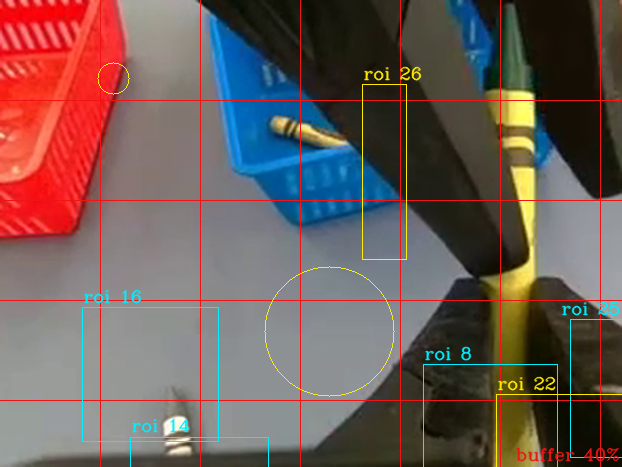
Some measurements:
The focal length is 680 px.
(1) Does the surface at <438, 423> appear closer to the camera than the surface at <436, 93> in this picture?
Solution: yes
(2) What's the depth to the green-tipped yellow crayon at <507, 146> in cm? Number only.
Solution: 10.2
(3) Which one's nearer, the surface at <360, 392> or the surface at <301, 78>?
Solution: surface at <301, 78>
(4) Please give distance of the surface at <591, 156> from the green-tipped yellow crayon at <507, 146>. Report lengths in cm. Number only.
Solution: 1.9
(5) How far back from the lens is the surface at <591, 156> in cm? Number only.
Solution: 11.0
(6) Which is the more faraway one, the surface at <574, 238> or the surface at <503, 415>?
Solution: surface at <574, 238>
